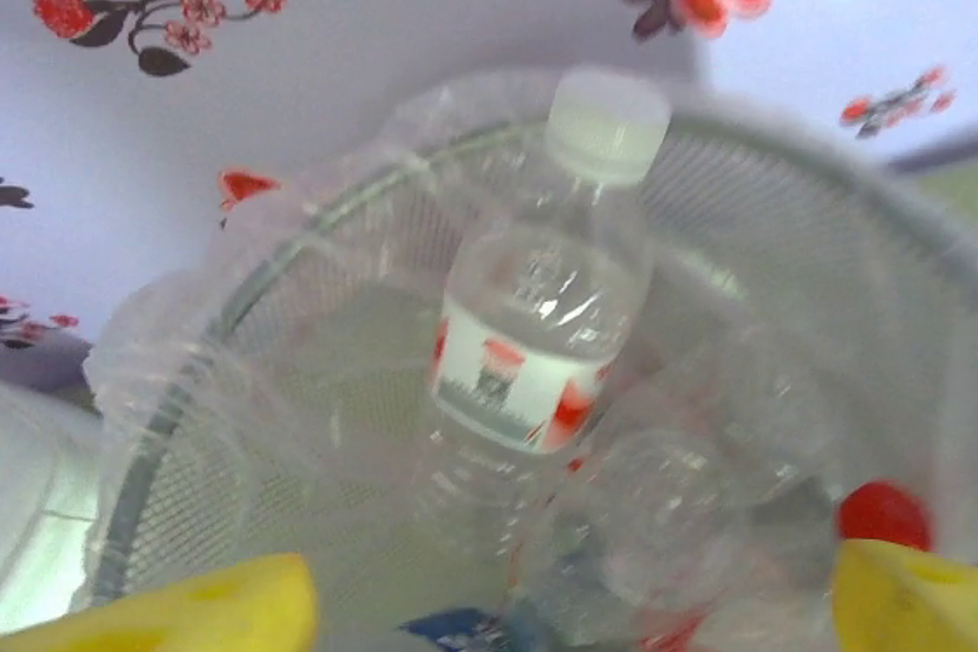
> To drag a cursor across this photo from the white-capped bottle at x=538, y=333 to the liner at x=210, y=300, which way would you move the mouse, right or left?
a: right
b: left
b
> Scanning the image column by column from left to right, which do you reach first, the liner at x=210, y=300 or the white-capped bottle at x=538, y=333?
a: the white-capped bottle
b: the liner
b
